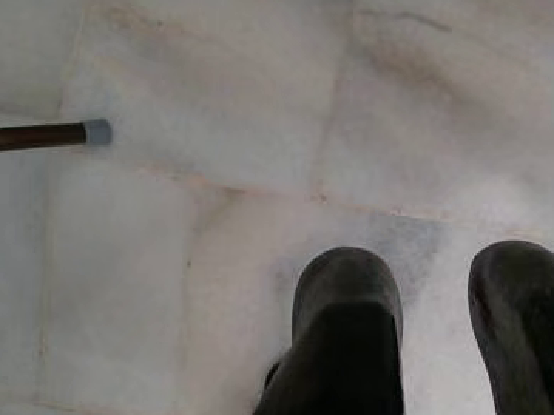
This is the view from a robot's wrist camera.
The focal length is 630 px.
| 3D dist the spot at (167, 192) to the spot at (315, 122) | 165 mm |
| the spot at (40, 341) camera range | 657 mm |
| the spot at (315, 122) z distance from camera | 639 mm |
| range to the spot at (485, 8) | 626 mm |
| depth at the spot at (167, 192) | 653 mm |
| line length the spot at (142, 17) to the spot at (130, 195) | 180 mm |
